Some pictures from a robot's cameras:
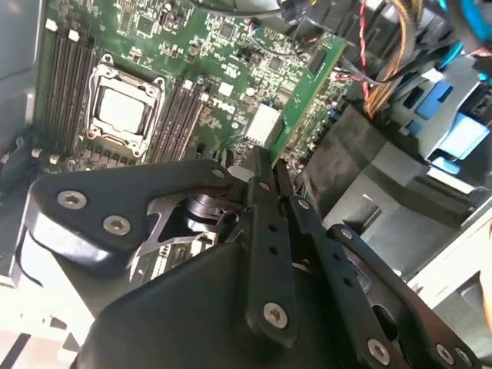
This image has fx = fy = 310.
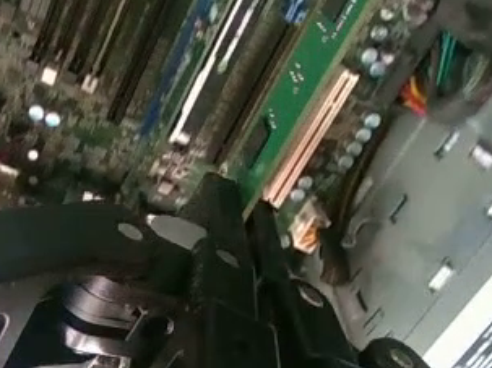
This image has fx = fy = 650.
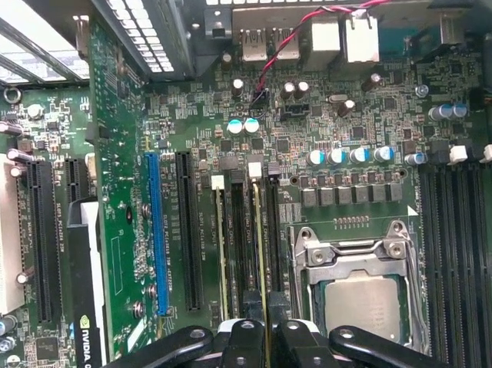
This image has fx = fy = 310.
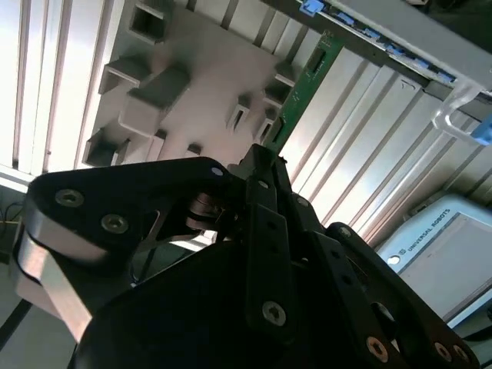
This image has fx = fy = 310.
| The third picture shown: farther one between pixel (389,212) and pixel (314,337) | Pixel (389,212) |
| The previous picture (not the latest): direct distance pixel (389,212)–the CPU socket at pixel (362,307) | 59 millimeters |
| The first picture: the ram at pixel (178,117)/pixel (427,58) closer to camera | Pixel (427,58) |
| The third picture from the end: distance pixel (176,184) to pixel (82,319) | 273 millimeters |
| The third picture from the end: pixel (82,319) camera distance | 109 millimeters |
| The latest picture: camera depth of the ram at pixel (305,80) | 159 millimeters |
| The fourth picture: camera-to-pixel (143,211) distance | 84 millimeters |
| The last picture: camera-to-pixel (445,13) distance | 257 millimeters |
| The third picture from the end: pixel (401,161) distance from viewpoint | 349 millimeters |
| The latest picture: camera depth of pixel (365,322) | 73 millimeters |
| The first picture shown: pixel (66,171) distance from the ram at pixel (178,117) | 168 millimeters |
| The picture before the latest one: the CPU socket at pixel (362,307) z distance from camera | 175 millimeters |
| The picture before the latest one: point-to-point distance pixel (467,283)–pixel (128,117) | 214 millimeters |
